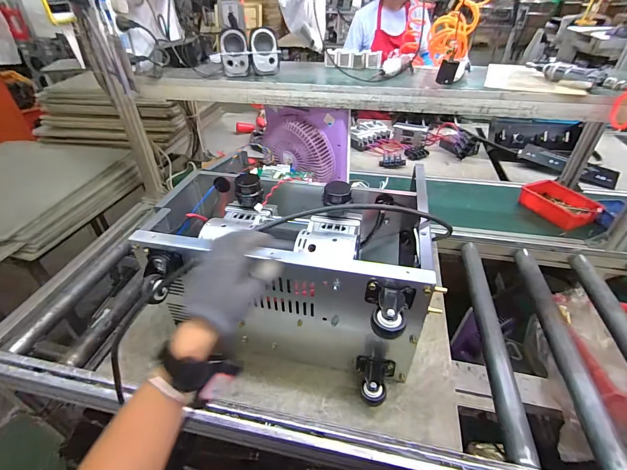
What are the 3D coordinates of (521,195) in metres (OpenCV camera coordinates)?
(0.715, -0.135, 1.123)

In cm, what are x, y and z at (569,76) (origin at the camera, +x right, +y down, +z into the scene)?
(63.3, -39.2, 80.6)

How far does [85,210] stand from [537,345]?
1502 mm

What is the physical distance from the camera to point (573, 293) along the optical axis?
97.7cm

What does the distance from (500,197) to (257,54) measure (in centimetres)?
94.1

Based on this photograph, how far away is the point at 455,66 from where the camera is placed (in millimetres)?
721

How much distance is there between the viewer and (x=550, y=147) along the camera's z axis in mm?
1431

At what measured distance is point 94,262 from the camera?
3.157 feet

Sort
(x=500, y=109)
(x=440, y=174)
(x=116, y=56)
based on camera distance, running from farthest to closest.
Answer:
(x=440, y=174)
(x=500, y=109)
(x=116, y=56)

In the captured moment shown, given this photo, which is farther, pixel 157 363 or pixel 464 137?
pixel 464 137

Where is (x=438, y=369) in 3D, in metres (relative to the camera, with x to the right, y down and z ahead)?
(0.247, 0.265, 0.646)

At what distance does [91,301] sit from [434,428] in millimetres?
1313

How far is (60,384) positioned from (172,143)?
1068mm

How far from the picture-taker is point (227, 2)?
4.531ft

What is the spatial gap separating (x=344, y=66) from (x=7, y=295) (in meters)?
1.77

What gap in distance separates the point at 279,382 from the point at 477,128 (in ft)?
5.47

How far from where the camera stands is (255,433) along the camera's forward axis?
0.57 metres

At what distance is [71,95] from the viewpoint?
1.42 meters

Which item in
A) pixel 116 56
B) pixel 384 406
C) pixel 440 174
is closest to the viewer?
pixel 384 406

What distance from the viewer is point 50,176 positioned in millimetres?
1355

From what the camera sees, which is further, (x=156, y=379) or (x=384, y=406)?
(x=384, y=406)

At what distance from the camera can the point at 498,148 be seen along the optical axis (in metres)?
1.42

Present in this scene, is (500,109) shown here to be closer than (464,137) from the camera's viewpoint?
Yes
